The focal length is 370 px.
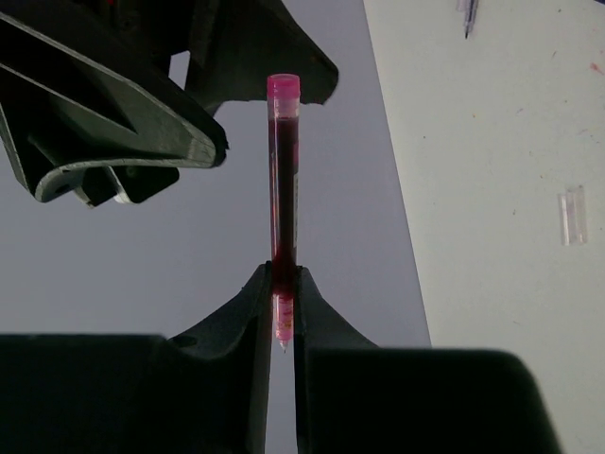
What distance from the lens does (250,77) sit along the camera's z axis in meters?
0.168

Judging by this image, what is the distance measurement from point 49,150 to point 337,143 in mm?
569

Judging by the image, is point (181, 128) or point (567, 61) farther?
point (567, 61)

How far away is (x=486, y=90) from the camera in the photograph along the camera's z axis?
13.66 inches

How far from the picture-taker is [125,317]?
0.694 m

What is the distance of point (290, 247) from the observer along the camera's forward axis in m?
0.135

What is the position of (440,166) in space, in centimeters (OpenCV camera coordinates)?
(18.5, -8.3, 48.9)

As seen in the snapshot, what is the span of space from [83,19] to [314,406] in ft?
0.399

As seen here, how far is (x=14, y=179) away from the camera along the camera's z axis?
64.5 centimetres

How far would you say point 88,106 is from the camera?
12.0 cm

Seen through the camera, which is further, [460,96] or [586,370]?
[460,96]

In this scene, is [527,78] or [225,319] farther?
[527,78]

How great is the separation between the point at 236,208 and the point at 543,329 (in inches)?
19.68

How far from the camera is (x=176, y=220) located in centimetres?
67.8

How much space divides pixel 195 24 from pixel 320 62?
0.235 feet

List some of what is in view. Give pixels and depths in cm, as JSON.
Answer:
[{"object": "red pen", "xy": [283, 179], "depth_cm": 12.0}]

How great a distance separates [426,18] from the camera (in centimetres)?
42.8

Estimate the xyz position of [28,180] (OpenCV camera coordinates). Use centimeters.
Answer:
(-12.0, -2.2, 16.2)
